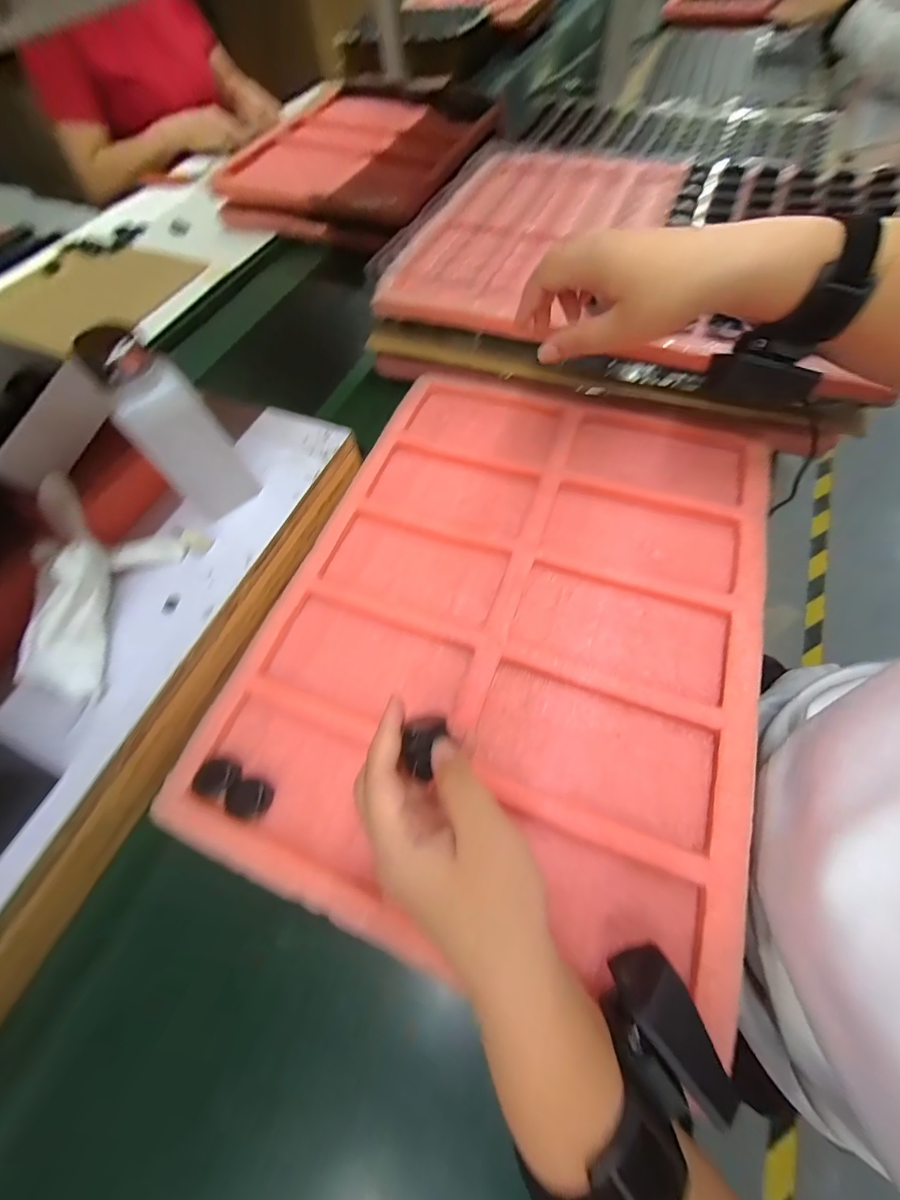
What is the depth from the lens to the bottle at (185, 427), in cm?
31.2
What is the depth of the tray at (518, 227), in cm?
48.2
